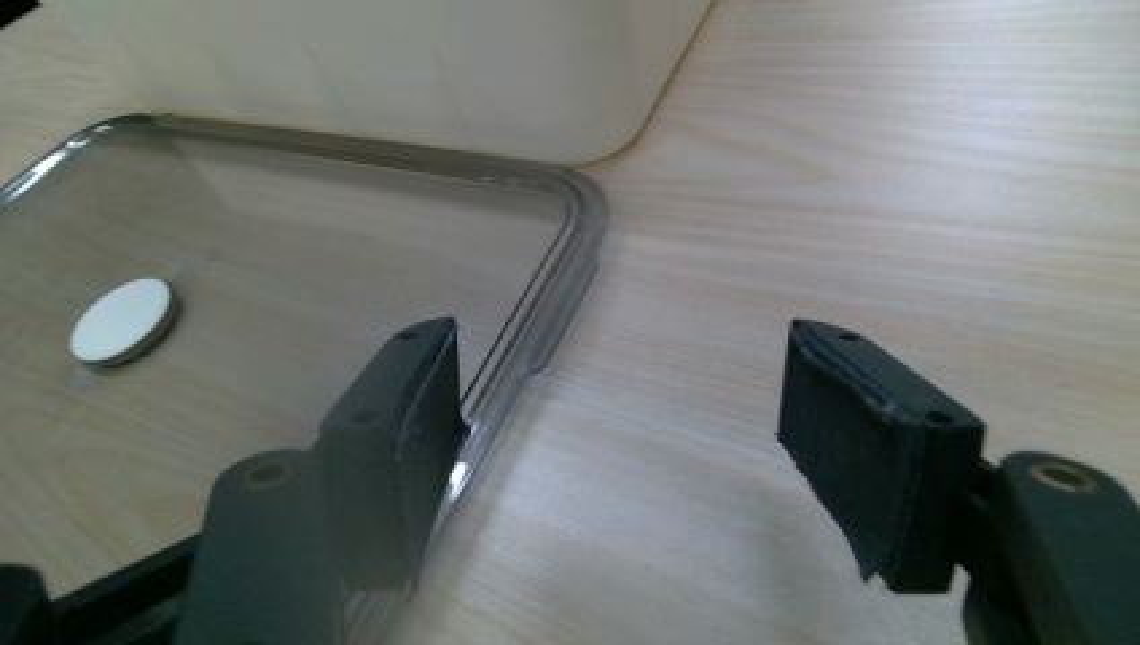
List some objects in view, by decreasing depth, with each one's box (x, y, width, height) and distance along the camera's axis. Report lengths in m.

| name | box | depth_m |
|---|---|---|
| clear plastic tray | [0, 116, 605, 478] | 0.210 |
| white round disc | [70, 280, 105, 86] | 0.199 |
| white plastic bin | [46, 0, 664, 164] | 0.177 |

